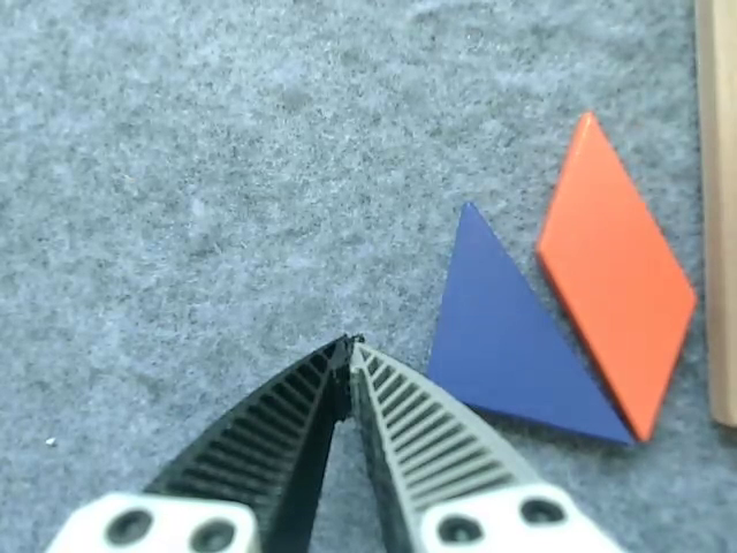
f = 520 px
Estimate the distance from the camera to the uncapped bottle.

no uncapped bottle in view

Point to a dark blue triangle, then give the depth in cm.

x=501, y=334, 11.7 cm

